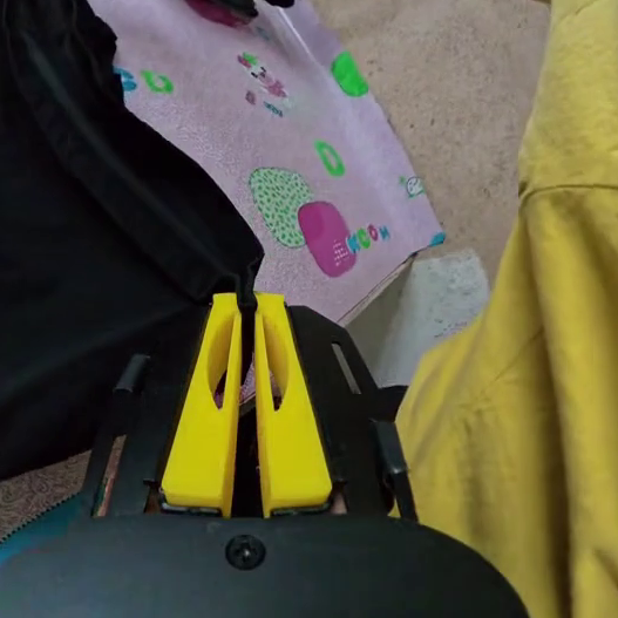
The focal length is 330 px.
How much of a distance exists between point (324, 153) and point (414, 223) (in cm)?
30.7

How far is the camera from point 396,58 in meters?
0.659

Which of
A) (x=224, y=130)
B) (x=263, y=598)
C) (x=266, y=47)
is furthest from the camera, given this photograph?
(x=266, y=47)

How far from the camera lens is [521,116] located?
0.587 meters

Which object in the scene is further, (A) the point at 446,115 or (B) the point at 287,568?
(A) the point at 446,115

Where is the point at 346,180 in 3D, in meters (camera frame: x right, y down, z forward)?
(0.084, -0.269, 0.665)

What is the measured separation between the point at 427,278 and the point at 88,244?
789 mm

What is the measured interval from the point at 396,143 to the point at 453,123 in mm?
149

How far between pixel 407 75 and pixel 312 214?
1.605 feet

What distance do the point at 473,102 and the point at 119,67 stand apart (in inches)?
28.19

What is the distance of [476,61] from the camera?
579 millimetres

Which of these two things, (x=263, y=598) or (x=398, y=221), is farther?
(x=398, y=221)

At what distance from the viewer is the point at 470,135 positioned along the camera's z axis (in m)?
0.664

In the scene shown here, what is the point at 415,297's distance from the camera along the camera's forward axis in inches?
34.53

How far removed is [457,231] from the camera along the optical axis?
0.770 m

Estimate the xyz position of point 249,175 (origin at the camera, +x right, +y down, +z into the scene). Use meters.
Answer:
(-0.079, -0.185, 0.430)

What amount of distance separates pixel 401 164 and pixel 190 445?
841 millimetres

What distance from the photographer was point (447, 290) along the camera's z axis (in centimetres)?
83.1

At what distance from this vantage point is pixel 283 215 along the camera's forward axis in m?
0.464

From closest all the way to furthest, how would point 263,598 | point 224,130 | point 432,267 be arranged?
point 263,598 < point 224,130 < point 432,267

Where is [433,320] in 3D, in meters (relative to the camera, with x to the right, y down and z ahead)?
(0.340, 0.032, 0.876)

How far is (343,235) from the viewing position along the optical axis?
585 millimetres

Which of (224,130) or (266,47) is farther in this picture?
(266,47)
